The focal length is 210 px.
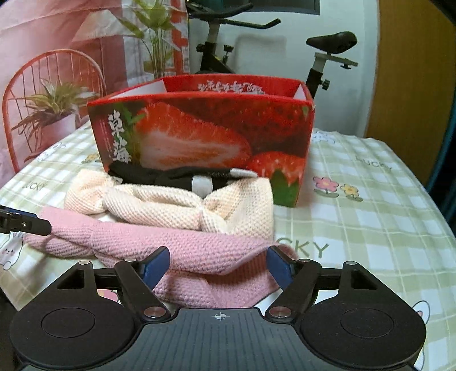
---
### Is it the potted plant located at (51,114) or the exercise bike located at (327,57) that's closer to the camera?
The potted plant

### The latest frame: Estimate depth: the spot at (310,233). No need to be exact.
216 mm

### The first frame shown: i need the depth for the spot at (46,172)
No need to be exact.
362 mm

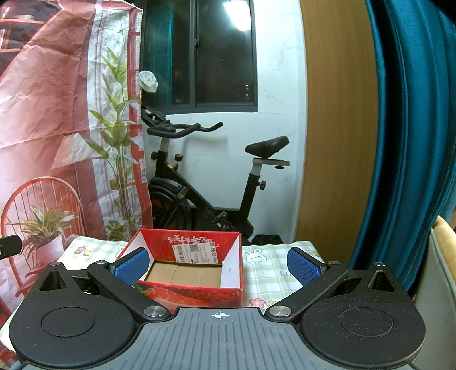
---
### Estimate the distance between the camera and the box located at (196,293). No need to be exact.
401 mm

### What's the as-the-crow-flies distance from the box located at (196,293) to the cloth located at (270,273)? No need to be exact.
300 mm

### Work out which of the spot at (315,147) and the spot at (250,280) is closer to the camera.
The spot at (250,280)

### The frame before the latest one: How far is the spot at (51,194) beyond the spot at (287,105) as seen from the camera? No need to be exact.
114 mm

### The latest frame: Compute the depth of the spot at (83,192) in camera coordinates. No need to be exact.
810 mm

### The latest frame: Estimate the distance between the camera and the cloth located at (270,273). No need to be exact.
618 mm

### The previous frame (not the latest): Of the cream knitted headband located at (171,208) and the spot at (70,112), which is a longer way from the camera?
The spot at (70,112)

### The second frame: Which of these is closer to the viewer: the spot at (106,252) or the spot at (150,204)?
The spot at (106,252)

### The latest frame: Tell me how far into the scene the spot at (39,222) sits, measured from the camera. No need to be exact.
585 mm

